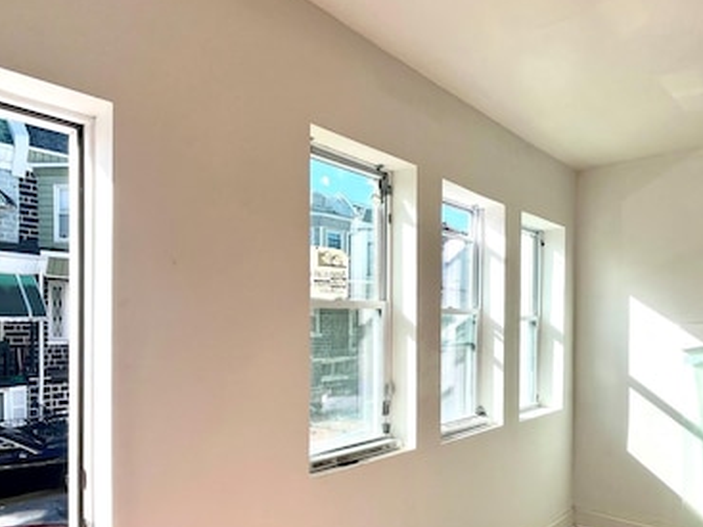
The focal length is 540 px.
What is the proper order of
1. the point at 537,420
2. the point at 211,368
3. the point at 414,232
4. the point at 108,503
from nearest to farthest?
the point at 108,503
the point at 211,368
the point at 414,232
the point at 537,420

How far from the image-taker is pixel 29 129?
1.57 meters

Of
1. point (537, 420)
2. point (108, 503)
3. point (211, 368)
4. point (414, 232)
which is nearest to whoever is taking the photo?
point (108, 503)

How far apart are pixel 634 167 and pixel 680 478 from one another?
6.82 ft

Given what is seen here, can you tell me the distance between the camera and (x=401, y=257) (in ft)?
8.31

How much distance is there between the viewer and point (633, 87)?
2691 mm

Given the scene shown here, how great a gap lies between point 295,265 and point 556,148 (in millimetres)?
2333

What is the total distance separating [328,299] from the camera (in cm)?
227

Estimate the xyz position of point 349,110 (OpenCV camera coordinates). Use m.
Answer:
(0.00, -0.57, 2.21)

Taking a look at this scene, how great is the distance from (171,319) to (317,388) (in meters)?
0.83

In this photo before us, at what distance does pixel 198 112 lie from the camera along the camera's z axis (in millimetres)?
1697

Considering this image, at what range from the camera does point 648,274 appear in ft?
11.8

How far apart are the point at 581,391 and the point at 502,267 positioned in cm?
138

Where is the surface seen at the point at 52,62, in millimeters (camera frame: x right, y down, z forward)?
(-713, -466, 1402)

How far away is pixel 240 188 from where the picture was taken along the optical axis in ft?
5.84

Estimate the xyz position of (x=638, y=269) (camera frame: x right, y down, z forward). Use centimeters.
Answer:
(194, 6, 363)

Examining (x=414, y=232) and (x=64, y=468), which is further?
(x=414, y=232)

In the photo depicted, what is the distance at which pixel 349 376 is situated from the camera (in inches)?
93.6

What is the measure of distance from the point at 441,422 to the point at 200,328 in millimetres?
1556

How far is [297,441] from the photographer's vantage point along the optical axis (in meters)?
1.86

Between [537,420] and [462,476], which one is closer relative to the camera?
[462,476]

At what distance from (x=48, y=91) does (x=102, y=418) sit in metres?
0.83
